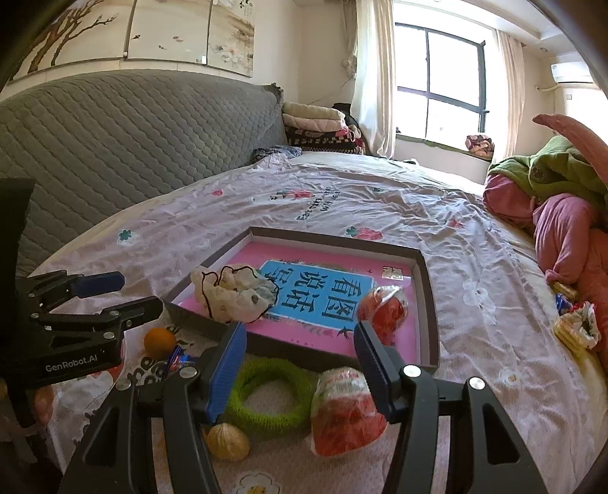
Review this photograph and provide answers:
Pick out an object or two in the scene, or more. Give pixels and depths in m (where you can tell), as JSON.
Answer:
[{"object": "yellowish round fruit", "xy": [228, 443], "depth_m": 0.123}, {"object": "orange-red bagged snack", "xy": [342, 410], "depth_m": 0.125}, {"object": "green ring", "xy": [266, 395]}, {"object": "white cloth scrunchie", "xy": [232, 293], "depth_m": 0.231}, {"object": "shallow grey box", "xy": [429, 289], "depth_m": 0.256}, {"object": "blue snack packet", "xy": [181, 361]}]

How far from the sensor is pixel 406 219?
530 mm

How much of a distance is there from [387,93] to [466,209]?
7.053 feet

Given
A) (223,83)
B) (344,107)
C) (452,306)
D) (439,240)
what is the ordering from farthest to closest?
(344,107) > (223,83) > (439,240) > (452,306)

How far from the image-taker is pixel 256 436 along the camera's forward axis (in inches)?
5.75

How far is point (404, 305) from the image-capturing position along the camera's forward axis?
20.9 cm

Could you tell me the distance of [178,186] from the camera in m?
0.826

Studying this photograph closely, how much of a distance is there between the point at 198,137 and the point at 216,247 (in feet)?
2.619

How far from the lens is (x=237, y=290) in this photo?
26.8 cm

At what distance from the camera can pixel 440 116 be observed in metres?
2.354

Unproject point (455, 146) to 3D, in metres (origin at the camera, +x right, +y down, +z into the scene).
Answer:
(1.812, -1.413, 2.053)

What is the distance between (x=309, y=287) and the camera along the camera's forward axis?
0.310 metres

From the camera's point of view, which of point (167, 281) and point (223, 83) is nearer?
point (167, 281)

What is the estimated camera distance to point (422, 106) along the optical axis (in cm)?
238.0

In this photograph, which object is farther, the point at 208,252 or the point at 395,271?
the point at 208,252

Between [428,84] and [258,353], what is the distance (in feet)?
12.300

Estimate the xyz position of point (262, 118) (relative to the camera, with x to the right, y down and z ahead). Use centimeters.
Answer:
(-26.6, -100.7, 134.5)

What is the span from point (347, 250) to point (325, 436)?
30.0 cm
